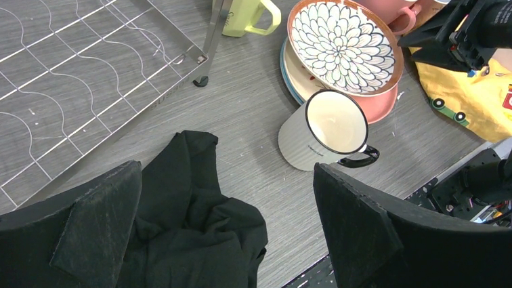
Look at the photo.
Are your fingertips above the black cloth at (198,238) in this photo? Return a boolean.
True
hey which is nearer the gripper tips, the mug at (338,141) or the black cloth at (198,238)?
The black cloth
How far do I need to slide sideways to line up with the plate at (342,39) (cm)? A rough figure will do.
20 centimeters to the right
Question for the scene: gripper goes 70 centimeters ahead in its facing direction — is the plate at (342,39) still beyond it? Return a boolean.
False
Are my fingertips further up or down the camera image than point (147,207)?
Up
